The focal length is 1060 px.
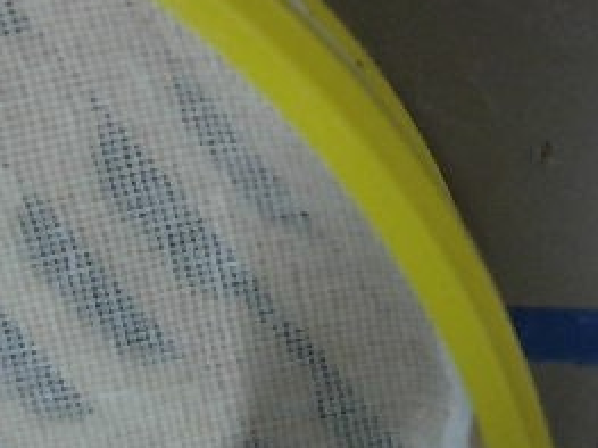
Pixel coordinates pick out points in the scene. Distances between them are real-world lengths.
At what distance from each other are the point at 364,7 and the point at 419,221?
2.48 inches

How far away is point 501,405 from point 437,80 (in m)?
0.066

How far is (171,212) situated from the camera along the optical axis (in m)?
0.149

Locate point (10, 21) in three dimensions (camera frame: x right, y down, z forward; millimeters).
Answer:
(-38, -27, 140)

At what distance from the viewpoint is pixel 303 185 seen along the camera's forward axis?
0.478 ft

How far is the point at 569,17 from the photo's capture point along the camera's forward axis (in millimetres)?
165

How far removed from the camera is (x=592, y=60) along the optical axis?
16.6cm

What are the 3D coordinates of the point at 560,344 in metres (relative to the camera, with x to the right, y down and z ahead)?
(0.044, 0.020, 0.180)

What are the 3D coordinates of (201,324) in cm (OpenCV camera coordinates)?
(-1.4, 1.4, 15.3)

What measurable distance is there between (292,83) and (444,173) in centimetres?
6.9

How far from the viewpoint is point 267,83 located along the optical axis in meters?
0.108

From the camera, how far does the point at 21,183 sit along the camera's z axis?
0.485 feet

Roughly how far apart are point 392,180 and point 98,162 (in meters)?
0.052

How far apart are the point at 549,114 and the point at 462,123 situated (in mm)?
14

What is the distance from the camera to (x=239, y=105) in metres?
0.143

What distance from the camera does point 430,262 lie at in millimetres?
113

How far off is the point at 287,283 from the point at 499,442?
1.70 inches

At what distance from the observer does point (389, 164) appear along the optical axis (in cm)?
11.1
